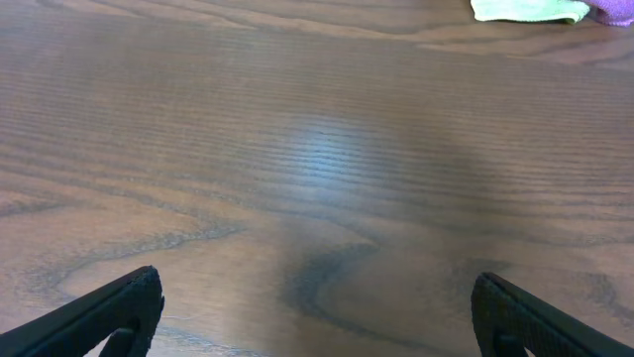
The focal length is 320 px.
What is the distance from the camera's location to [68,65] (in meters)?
0.252

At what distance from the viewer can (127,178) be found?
0.206 meters

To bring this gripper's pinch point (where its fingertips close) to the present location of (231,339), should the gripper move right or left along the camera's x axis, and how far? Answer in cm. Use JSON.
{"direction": "left", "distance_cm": 4.2}

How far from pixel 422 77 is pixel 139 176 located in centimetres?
22.1

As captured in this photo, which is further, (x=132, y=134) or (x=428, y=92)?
(x=428, y=92)

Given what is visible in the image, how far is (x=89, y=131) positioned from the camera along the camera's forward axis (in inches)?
8.79

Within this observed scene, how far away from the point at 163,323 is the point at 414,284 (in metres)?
0.137

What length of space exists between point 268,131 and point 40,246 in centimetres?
15.2

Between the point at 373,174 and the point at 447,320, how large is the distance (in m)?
0.095

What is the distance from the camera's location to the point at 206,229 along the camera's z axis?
19.2 centimetres

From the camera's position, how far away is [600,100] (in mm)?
252

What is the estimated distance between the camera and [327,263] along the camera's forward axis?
185 millimetres

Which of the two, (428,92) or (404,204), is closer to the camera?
(404,204)

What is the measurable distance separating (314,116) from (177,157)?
99 mm

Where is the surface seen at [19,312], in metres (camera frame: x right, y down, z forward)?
(-0.155, 0.071, 0.167)

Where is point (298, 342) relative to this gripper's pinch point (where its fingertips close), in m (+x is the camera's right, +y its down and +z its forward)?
(-0.008, 0.050, 0.070)

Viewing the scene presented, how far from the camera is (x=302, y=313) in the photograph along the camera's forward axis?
0.563 ft

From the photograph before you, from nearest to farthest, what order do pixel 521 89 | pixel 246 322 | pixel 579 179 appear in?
pixel 246 322, pixel 579 179, pixel 521 89

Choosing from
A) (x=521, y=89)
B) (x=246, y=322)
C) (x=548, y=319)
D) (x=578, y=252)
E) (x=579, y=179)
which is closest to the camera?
(x=548, y=319)

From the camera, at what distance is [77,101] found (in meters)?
0.236

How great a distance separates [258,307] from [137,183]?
4.37 inches

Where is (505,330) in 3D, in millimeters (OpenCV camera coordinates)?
(47, 38, 78)

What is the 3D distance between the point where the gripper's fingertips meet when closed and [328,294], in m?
0.088

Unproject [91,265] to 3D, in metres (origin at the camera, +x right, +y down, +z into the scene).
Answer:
(-0.126, 0.050, 0.180)

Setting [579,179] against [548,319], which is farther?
[579,179]

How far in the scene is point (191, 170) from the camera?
0.693ft

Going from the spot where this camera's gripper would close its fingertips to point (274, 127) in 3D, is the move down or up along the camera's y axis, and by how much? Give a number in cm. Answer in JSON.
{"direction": "up", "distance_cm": 7.0}
